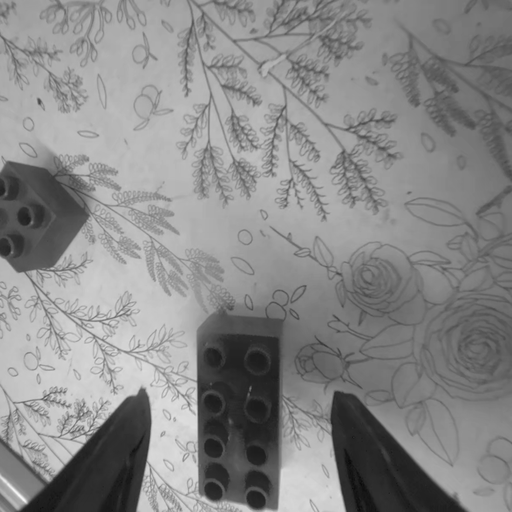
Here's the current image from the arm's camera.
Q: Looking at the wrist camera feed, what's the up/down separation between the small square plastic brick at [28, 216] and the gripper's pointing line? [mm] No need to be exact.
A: 47 mm up
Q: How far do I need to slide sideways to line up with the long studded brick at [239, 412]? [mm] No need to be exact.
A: 4 mm to the left
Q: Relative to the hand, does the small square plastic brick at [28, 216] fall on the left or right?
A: left
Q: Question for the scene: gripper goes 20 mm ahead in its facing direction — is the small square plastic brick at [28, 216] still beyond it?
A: yes
